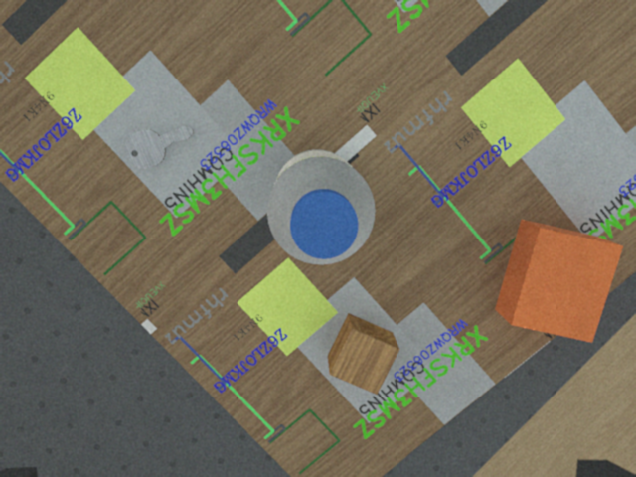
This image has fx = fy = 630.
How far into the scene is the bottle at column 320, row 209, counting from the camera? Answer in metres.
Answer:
0.273 metres.
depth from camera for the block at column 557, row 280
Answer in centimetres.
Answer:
38.9 centimetres.
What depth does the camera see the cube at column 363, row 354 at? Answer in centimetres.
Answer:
39.5 centimetres.
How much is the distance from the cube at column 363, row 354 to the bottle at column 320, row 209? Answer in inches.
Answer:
6.0 inches.
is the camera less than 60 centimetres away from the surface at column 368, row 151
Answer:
Yep.
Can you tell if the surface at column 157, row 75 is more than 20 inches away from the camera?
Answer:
Nope.
